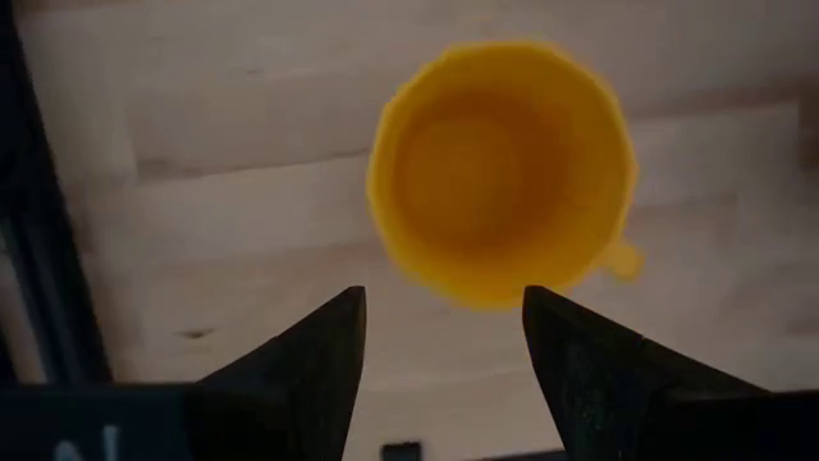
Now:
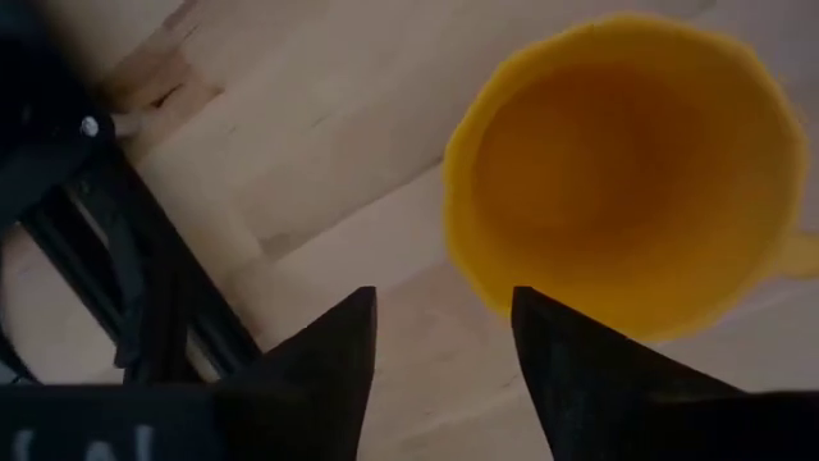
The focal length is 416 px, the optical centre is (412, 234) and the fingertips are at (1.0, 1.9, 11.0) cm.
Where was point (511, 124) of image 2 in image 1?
[427, 131]
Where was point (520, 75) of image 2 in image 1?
[440, 80]
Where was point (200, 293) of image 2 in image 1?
[36, 185]
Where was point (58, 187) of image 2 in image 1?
out of view
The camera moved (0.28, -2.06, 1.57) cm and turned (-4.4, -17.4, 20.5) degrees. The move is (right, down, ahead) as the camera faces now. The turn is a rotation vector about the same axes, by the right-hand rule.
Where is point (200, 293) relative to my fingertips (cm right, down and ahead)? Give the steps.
Match in image 1: (36, 185)
Lens distortion: small
Without the rotation = (36, 185) rotated by (4.4, 17.4, -20.5) degrees = (219, 256)
Disparity in y = 256 - 293 = -37 px
Pixels from centre = 256 - 234 = 22 px
Depth = (focal length * move down - pixels from centre * move ahead) / disparity = (416 * (-2.06) - 22 * 1.57) / (-37) = (-856.96 - 34.54) / (-37) = -891.5 / (-37) = 24.1 cm
Right of the camera = (x - centre x) * depth / focal length = (200 - 412) * 24.1 / 416 = -12.3 cm
Down from the camera = (y - centre y) * depth / focal length = (293 - 234) * 24.1 / 416 = 3.4 cm
Offset = (right, down, depth) - fingertips = (-12.3, 3.4, 24.1) - (1.0, 1.9, 11.0) = (-13.3, 1.5, 13.1) cm
Between the fingers? no
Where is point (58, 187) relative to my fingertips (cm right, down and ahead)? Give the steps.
Match in image 1: out of view, so can't triangulate
Depth by eye ≈ 22.0 cm
Right of the camera ≈ -19.0 cm
Down from the camera ≈ -2.5 cm
Offset = (right, down, depth) - fingertips = (-19.0, -2.5, 22.0) - (1.0, 1.9, 11.0) = (-20.0, -4.4, 11.0) cm
Between the fingers? no
